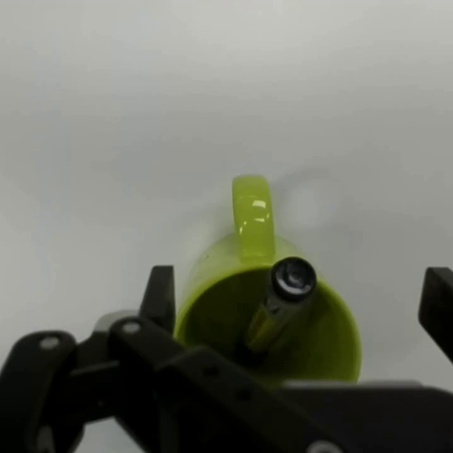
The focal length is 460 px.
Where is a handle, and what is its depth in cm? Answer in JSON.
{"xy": [252, 206], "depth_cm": 22.0}
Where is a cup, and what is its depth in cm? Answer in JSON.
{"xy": [316, 354], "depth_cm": 24.7}
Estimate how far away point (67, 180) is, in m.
0.286
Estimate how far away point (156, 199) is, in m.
0.287
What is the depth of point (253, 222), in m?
0.218
